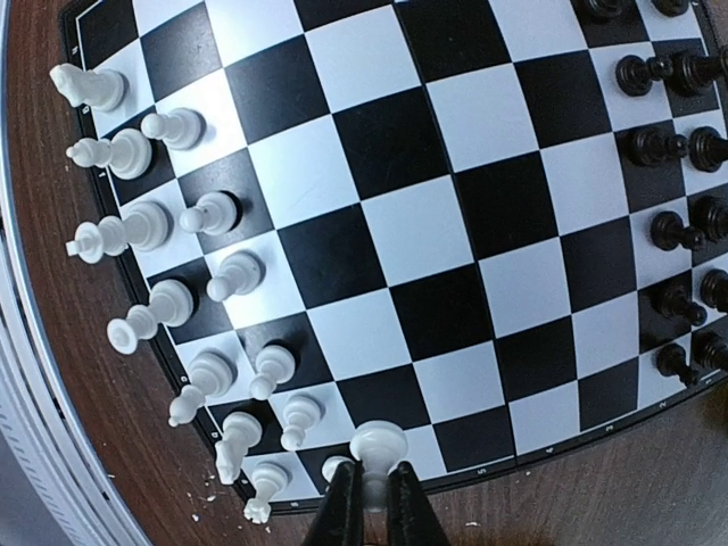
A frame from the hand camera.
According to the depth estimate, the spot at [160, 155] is 13 centimetres from the camera.
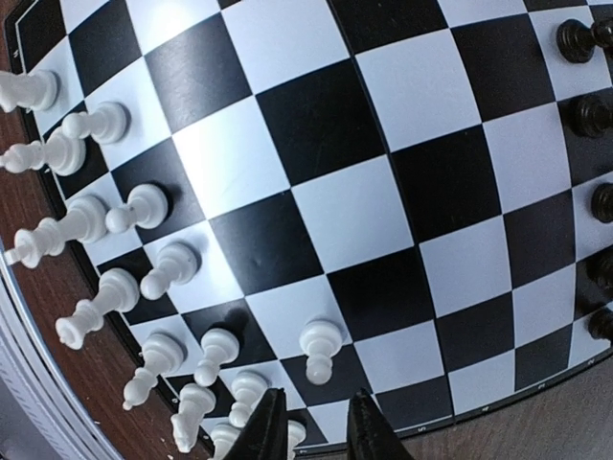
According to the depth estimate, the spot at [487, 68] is 8 centimetres from the camera.
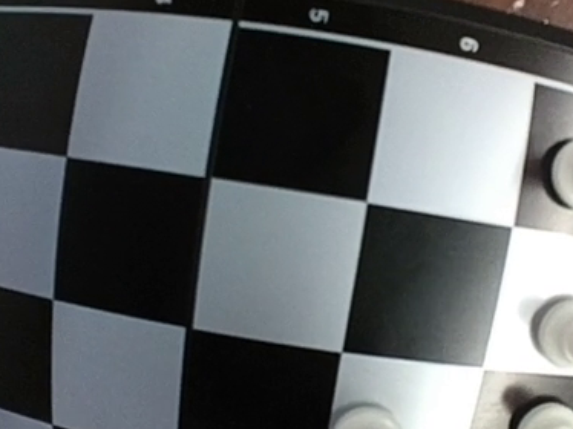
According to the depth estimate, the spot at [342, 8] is 10 centimetres from the camera.
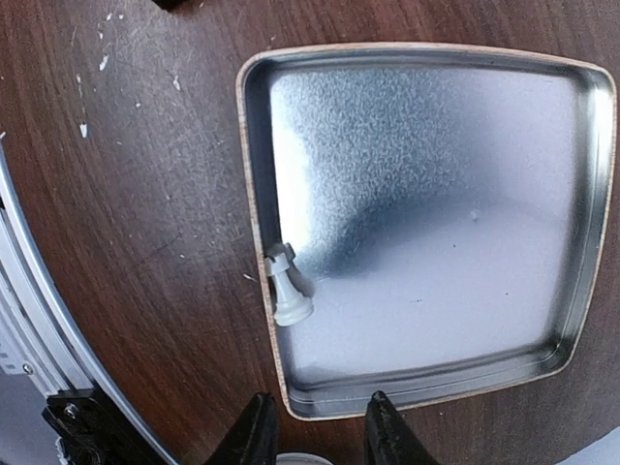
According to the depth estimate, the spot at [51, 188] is 13 centimetres from the camera.
